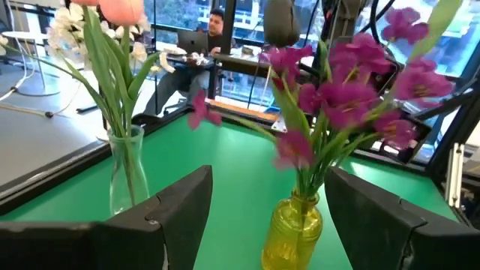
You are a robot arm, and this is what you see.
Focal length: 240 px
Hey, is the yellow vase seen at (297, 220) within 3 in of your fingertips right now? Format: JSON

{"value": false}

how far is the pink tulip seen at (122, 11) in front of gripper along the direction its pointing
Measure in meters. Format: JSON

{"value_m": 0.122}

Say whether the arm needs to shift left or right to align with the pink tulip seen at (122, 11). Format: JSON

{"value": "left"}

